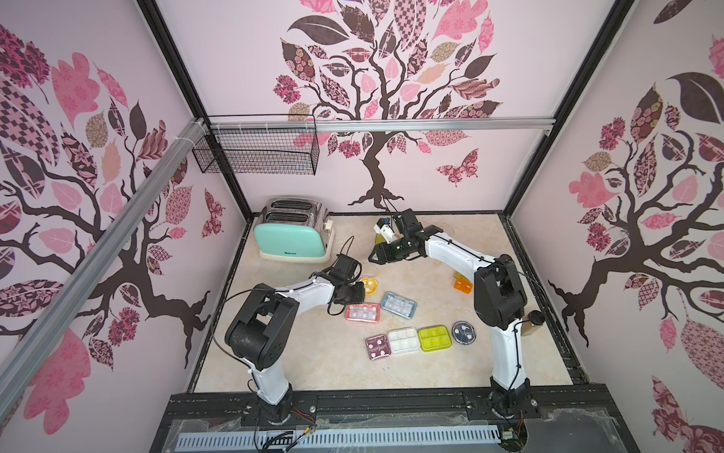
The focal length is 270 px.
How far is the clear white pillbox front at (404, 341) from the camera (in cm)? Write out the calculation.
True size ~ 9.6 cm
Edges: (389, 343), (418, 339)
Size in the image = sqrt((418 - 389)**2 + (343 - 339)**2) = 29 px
Depth = focal length * true size / size in the image = 270 * 9.6 / 29 = 89.4 cm
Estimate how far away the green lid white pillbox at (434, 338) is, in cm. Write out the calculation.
True size ~ 10.1 cm
Edges: (419, 342), (450, 335)
Size in the image = sqrt((450 - 419)**2 + (342 - 335)**2) = 32 px
Depth = focal length * true size / size in the image = 270 * 10.1 / 32 = 85.2 cm
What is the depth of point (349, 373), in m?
0.819
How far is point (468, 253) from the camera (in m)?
0.618
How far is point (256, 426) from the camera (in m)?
0.718
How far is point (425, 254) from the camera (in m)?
0.729
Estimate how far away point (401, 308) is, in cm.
93.0
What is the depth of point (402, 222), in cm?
80.2
